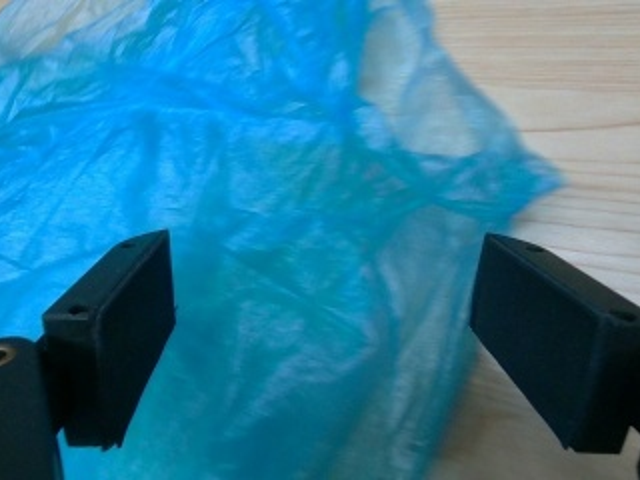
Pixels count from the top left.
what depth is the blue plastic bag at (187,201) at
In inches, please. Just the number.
5.3
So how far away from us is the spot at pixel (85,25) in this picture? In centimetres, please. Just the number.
18.1
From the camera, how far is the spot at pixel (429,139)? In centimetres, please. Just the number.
13.7
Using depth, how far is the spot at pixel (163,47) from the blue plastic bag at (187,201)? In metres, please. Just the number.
0.076
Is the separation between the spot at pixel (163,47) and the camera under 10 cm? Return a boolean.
False
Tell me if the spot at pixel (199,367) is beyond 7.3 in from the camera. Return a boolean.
False
